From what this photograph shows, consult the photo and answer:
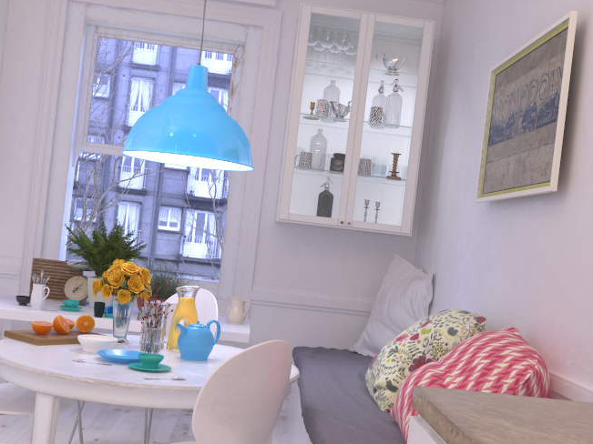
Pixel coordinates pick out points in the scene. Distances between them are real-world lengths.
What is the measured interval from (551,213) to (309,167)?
2127 millimetres

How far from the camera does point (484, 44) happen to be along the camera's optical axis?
4187mm

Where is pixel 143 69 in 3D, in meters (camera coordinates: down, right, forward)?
(-0.99, -0.99, 5.35)

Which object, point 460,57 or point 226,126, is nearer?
point 226,126

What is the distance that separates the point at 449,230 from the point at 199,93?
1.73 metres

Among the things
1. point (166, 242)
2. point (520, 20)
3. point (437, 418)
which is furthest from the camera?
point (166, 242)

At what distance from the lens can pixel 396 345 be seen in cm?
338

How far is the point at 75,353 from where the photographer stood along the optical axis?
9.67 feet

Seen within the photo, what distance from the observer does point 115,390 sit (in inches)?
99.5

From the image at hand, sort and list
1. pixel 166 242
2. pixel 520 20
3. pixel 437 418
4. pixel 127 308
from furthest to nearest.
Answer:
1. pixel 166 242
2. pixel 520 20
3. pixel 127 308
4. pixel 437 418

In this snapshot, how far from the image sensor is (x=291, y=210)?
4847mm

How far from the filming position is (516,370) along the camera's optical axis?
8.28 ft

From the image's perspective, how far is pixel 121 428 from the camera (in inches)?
174

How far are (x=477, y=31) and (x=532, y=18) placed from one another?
3.04 ft

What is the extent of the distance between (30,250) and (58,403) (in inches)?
108

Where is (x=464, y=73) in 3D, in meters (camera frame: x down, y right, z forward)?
(-0.84, 0.94, 4.55)

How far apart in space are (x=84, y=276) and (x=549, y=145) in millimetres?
2941

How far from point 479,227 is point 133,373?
75.1 inches

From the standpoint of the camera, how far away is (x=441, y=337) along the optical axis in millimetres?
3222

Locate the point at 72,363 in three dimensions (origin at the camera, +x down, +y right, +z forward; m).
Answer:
(0.48, -0.76, 2.74)

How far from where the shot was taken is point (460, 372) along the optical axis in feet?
8.73

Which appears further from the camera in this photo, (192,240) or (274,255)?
(192,240)

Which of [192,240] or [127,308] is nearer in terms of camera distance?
[127,308]
